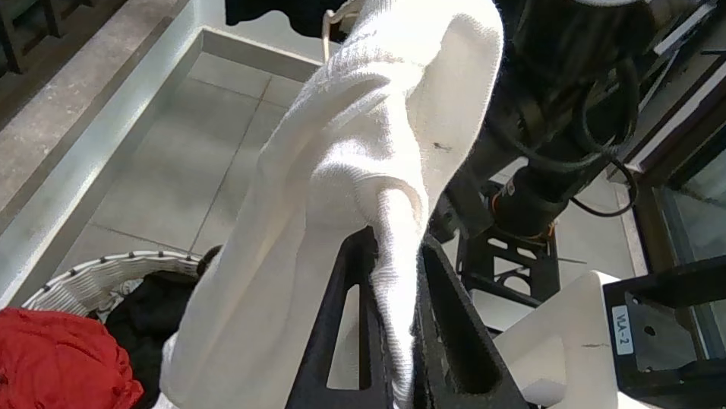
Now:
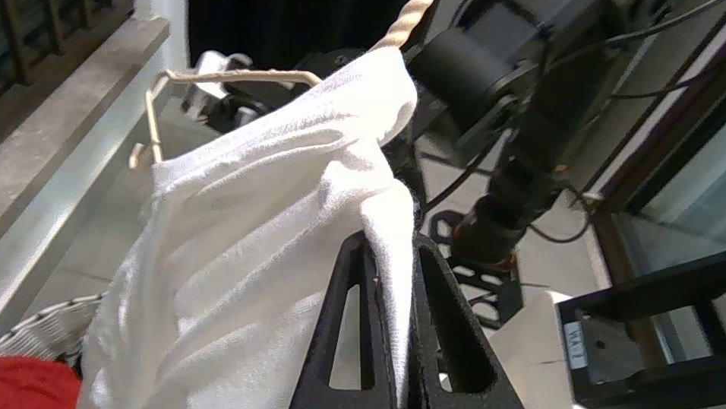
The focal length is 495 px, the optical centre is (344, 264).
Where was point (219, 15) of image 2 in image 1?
out of view
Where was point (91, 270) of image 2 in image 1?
[121, 227]
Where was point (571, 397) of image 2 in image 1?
[615, 384]
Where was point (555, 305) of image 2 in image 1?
[602, 286]
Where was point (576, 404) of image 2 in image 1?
[620, 391]
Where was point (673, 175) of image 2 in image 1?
[722, 149]
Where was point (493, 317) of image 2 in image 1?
[526, 292]
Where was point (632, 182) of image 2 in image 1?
[677, 154]
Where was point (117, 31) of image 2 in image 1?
out of view
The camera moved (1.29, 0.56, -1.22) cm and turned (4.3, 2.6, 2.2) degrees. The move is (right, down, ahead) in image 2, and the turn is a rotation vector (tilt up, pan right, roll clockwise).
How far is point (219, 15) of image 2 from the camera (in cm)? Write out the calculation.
Match in image 1: out of view, so can't triangulate
Depth ≈ 76.3 cm
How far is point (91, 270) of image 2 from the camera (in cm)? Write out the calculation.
Match in image 1: (121, 227)
Lens distortion: small
Without the rotation = (121, 227) rotated by (-4.3, -2.6, -2.2) degrees = (93, 273)
Disparity in y = 273 − 270 = 3 px, too small to triangulate
Depth ≈ 111.8 cm
